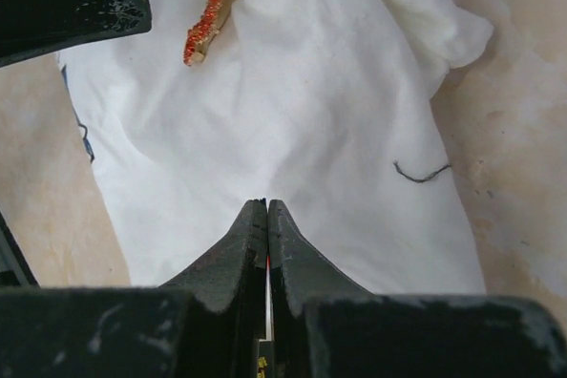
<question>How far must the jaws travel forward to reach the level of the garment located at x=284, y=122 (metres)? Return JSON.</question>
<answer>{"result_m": 0.030}</answer>
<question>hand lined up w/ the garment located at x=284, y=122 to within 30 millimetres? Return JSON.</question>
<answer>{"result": true}</answer>
